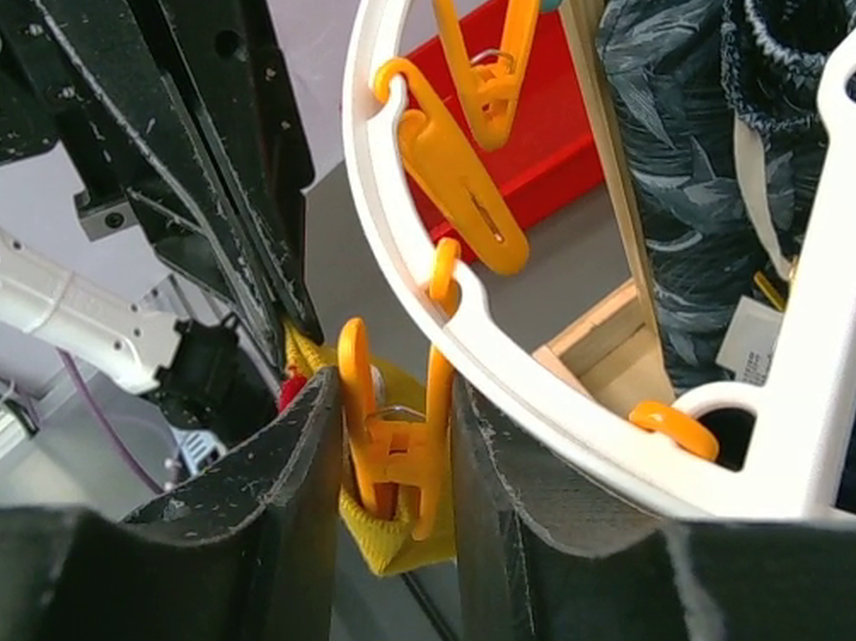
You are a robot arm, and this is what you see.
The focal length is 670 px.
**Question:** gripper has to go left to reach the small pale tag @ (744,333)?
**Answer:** Nope.

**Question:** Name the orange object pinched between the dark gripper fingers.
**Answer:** A plastic clothespin

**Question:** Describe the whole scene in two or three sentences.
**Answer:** Dark gripper fingers in the foreground hold an orange clothespin, with something yellow just behind it. A curved white plastic hanger with more orange clips crosses the view, and behind it are a red container, a wooden frame and dark patterned fabric. Black and white robotic-looking equipment is visible on the left.

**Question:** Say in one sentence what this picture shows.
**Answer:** A gripper is holding an orange clothespin next to a white plastic hanger with orange clips attached.

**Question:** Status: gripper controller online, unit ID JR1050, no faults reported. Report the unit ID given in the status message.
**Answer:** JR1050

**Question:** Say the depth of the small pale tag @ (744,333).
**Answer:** 15.5 inches.

